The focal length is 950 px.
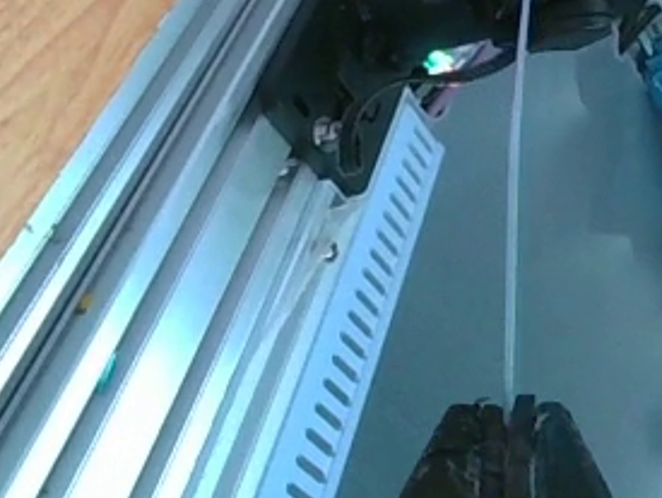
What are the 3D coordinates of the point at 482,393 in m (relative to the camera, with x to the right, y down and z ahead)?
(0.080, 0.075, 0.502)

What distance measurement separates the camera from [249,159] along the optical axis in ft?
1.24

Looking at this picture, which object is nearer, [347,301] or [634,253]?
[347,301]

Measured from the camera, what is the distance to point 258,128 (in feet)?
1.26

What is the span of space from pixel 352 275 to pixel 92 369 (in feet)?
0.45

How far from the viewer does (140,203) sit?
1.117 ft

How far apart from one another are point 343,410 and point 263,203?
9.4cm

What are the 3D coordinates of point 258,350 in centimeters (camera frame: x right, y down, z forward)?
(-2.6, 3.7, 37.6)

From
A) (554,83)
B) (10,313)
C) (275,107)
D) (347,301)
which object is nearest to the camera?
(10,313)

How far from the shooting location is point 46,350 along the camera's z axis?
1.019ft

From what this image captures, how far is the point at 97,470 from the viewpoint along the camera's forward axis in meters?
0.32

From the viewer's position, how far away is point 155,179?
1.134ft

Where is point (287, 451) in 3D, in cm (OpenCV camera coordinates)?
(-1.5, 7.6, 38.0)

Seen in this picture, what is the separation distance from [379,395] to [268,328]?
7.6 cm

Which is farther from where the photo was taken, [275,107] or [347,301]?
[347,301]

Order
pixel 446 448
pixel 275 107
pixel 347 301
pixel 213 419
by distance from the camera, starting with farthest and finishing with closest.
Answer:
pixel 347 301, pixel 275 107, pixel 213 419, pixel 446 448

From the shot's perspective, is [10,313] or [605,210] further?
[605,210]

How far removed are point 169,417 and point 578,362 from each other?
325 mm

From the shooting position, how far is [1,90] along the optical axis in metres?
0.30

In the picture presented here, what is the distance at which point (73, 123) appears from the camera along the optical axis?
31.9cm

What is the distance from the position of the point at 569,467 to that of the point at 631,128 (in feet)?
2.29

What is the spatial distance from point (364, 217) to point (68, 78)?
0.513 ft

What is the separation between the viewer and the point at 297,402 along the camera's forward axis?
1.273ft
